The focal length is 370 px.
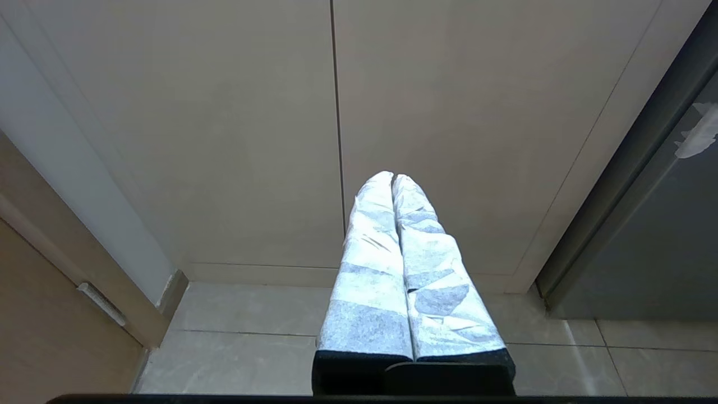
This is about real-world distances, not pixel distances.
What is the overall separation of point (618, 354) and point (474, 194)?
24.78 inches

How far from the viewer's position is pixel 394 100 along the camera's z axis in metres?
0.624

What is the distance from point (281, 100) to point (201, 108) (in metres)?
0.144

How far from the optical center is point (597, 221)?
779 mm

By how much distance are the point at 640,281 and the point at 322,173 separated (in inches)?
31.47

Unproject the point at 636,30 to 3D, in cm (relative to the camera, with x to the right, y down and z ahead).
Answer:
(40.1, -25.3, 52.5)

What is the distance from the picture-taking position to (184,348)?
94.9cm

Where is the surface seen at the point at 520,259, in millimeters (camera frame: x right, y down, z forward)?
(425, 141, 958)

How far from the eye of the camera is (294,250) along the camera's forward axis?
967 millimetres

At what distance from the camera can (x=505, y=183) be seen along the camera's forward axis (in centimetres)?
75.6

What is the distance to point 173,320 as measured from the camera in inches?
39.62

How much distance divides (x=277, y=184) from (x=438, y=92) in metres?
0.379

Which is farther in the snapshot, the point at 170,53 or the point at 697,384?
the point at 697,384

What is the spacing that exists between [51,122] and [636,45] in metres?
0.936

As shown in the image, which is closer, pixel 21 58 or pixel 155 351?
pixel 21 58

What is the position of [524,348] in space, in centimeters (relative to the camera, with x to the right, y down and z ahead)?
(43.9, 37.8, 96.7)

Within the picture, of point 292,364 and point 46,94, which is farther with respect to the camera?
point 292,364

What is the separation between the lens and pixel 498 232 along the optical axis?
34.49 inches

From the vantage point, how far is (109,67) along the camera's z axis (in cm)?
58.6

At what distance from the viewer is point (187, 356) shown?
0.935m

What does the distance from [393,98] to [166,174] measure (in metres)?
0.496
